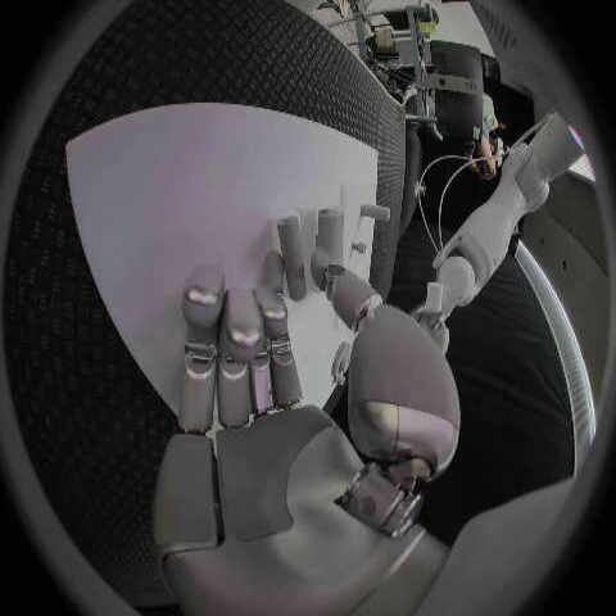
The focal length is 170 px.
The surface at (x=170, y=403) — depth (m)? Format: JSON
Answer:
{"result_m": 0.088}
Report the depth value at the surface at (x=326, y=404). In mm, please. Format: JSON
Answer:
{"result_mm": 384}
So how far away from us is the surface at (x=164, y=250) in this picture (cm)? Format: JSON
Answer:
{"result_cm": 7.0}
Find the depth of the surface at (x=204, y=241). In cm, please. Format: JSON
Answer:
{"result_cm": 8.7}
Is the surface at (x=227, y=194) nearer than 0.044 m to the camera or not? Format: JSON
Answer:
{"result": false}
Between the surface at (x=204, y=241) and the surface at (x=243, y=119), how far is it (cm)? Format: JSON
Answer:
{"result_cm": 6.7}
